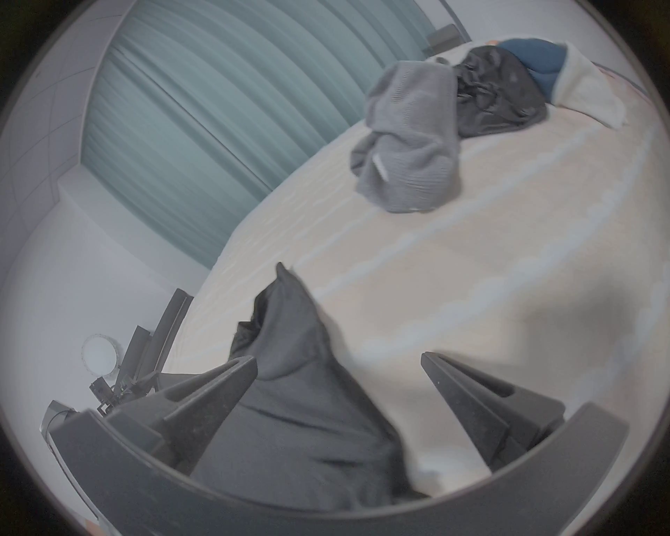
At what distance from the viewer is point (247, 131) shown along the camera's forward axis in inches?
41.25

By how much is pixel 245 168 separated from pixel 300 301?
1534 millimetres

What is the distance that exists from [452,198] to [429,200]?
0.028m

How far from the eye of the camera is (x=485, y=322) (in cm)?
8.4

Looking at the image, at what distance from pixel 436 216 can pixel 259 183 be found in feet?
5.141

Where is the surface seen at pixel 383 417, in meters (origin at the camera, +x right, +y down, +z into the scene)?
(0.031, 0.092, 0.090)

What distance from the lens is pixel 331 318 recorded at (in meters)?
0.164

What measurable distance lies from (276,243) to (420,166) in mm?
319

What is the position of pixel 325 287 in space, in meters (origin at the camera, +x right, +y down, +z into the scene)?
(-0.009, 0.021, 0.195)

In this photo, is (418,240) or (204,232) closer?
(418,240)

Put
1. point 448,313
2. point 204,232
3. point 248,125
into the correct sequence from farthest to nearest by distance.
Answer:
point 204,232 → point 248,125 → point 448,313

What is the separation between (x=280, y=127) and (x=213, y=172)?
0.721m

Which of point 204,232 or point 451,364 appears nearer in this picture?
point 451,364

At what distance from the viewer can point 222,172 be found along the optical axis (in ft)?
4.210

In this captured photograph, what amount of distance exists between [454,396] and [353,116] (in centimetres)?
142.4

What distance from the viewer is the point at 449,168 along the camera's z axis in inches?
5.26

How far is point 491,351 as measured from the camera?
74mm

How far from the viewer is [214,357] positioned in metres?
0.284

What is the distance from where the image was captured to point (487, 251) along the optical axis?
10.4 centimetres

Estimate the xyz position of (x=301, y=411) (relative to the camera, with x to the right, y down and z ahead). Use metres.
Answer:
(-0.025, 0.109, 0.114)

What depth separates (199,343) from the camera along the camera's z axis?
391mm

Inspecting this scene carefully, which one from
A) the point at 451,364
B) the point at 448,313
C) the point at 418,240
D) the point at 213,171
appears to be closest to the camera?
the point at 451,364
